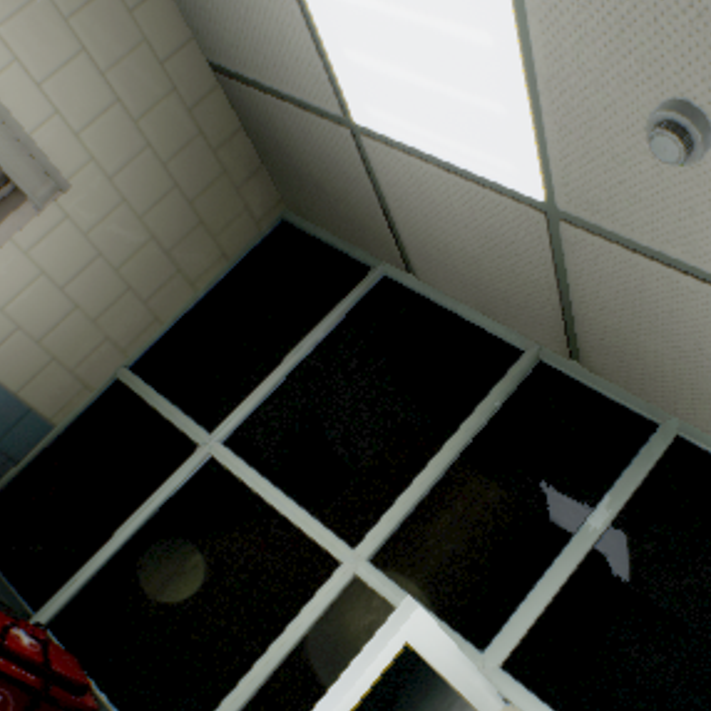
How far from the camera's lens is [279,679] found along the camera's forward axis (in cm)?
308

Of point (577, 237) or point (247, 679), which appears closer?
point (577, 237)

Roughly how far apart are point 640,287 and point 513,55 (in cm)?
88

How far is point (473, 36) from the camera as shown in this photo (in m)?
2.37

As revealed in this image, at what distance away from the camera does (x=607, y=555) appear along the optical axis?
2917mm

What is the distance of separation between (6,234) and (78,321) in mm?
575

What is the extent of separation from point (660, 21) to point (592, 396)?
1.80 meters

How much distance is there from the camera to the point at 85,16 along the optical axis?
3490 mm

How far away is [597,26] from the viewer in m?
1.99

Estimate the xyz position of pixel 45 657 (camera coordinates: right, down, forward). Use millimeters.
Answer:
(-1023, 1026, 2730)

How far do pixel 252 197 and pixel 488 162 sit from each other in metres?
1.94

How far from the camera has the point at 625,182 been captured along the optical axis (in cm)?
233

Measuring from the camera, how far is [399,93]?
2.89 meters

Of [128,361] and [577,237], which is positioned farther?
[128,361]

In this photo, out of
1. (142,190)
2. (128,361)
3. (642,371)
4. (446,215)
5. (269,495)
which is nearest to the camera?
(642,371)

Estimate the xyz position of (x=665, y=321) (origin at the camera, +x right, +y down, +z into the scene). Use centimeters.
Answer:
(109, -11, 269)

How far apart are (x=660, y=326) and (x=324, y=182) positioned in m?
1.86

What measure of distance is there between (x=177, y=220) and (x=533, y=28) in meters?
2.44

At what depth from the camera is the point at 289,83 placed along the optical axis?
345 centimetres

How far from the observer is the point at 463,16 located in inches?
92.2

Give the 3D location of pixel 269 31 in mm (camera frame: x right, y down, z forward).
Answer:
(-303, -1234, 3249)

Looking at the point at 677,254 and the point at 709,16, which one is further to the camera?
the point at 677,254

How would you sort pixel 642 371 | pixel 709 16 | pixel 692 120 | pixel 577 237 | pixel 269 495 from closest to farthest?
1. pixel 709 16
2. pixel 692 120
3. pixel 577 237
4. pixel 642 371
5. pixel 269 495
